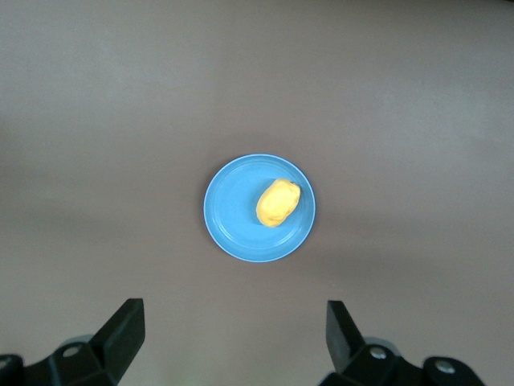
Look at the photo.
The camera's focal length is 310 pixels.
What's the lateral misalignment of the plate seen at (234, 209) relative to the jaws in cm? Format: JSON Count right as positive. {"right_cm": -3.1}
For a straight-on approach to the potato, what lateral and vertical repositioning does the gripper need first in cm? Format: JSON Use signs: + is right and up. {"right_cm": 4.8, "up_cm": 0.4}
Checking: how far is the potato from my camera right now in cm? Format: JSON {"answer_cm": 53.0}
how far ahead of the gripper tips is the plate along its axis
Report lengths in cm. Format: JSON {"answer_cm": 40.9}
